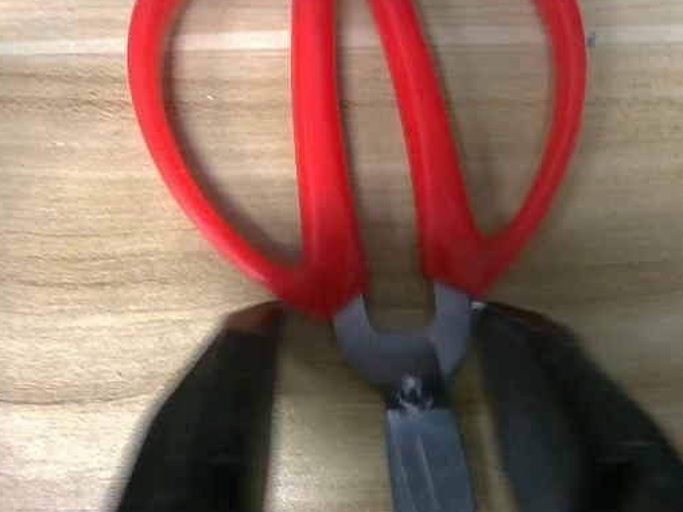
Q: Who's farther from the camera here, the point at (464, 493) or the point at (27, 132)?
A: point at (27, 132)
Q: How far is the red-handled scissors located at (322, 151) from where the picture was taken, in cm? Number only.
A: 11.0
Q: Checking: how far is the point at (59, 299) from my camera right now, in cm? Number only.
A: 10.9
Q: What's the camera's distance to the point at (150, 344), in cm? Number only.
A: 10.8
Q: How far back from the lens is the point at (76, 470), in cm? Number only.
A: 10.3
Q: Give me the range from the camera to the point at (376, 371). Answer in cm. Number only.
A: 10.2
